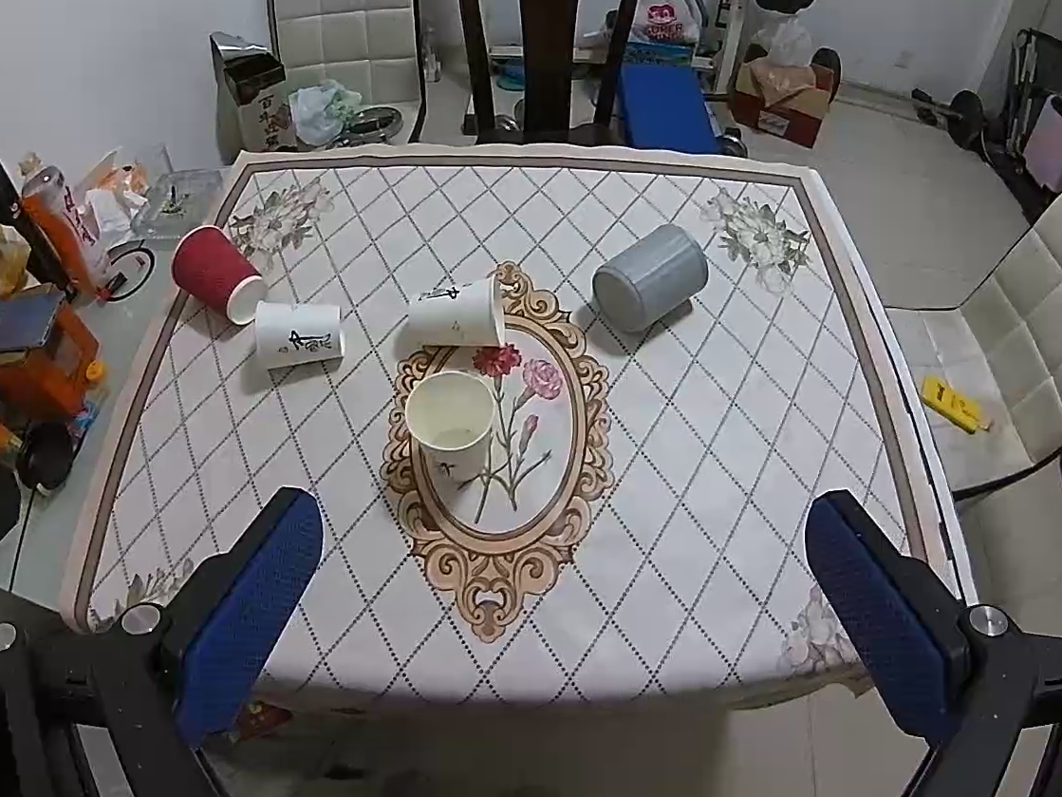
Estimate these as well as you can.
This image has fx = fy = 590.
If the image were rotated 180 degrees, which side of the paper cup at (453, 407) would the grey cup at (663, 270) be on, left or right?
left

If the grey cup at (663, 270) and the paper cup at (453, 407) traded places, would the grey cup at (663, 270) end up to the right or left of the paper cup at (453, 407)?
left

